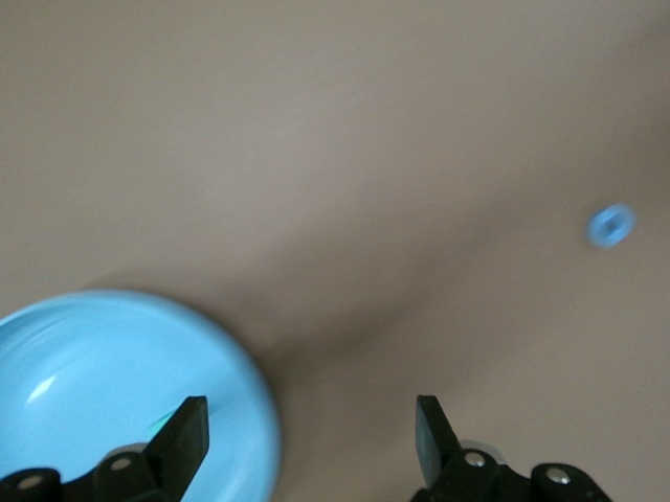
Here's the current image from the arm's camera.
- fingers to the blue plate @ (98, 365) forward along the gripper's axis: 8.8 cm
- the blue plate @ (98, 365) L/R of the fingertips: left
